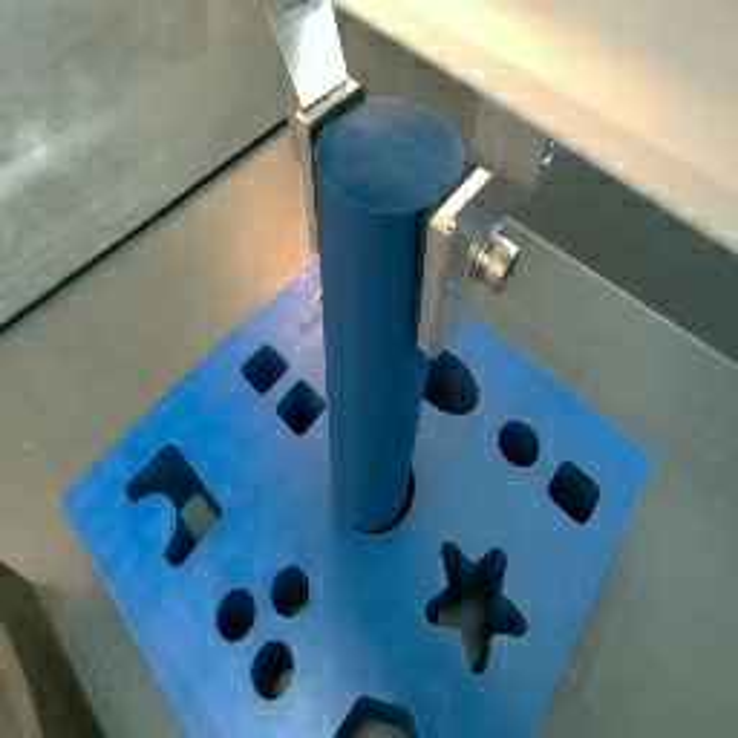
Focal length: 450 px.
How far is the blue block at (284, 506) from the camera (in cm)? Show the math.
Actual size ≈ 24.8 cm
Opposite edges: (124, 438), (577, 632)
Size in pixels = √((577 - 124)² + (632 - 438)²) = 493 px
Distance = focal length × actual size / size in pixels = 450 × 24.8 / 493 = 22.6 cm
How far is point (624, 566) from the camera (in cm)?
26.7
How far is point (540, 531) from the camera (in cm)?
22.7
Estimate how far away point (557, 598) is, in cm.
21.2
